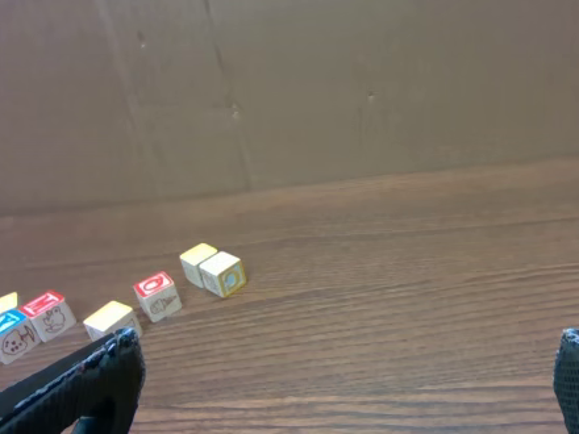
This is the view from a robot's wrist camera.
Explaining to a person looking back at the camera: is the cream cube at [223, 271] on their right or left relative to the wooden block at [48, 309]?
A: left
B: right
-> A
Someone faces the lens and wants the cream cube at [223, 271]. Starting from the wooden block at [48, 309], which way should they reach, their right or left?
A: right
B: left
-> B
